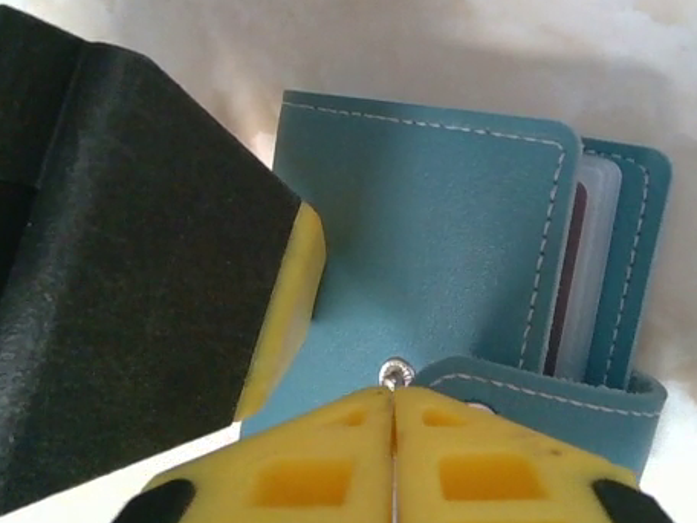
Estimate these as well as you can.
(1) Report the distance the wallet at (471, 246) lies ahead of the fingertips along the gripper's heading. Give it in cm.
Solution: about 1.9 cm
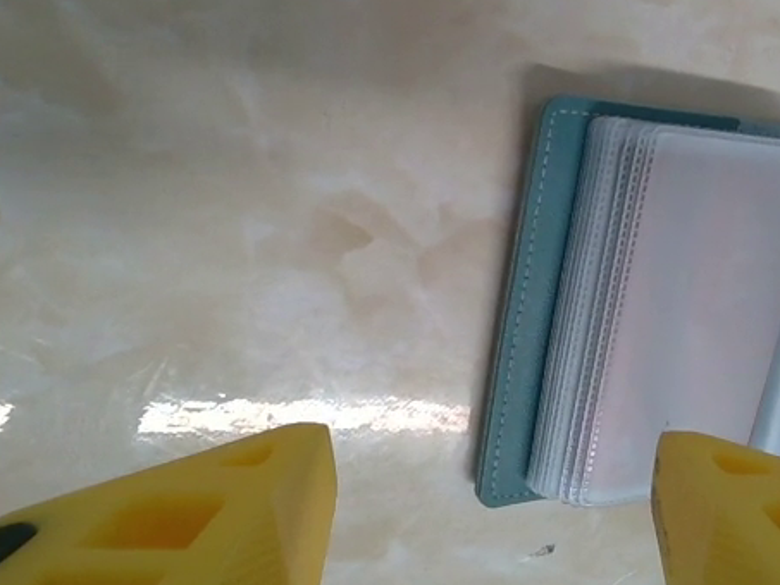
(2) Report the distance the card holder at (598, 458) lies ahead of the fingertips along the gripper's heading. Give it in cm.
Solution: about 5.3 cm
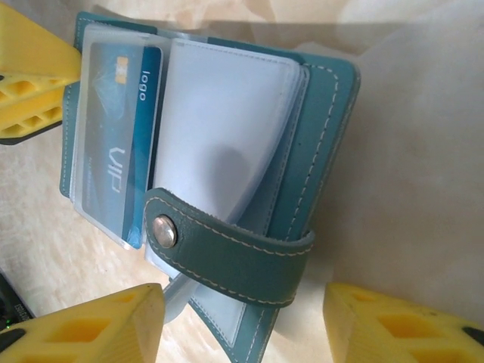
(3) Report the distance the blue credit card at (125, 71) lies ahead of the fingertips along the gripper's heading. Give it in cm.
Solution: about 6.6 cm
